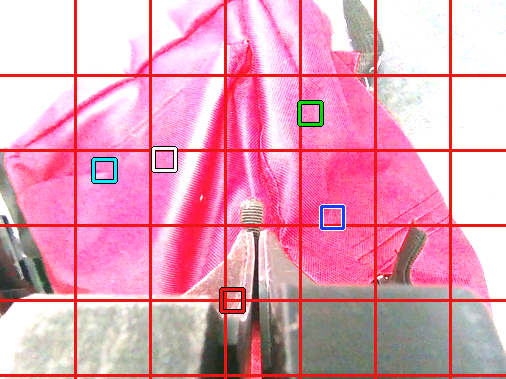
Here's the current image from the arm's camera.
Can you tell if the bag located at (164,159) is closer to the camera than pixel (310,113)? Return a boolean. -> false
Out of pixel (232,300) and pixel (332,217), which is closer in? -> pixel (232,300)
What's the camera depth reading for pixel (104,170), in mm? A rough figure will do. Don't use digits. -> two hundred thirty-four millimetres
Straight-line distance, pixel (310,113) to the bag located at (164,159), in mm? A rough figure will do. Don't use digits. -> ninety-two millimetres
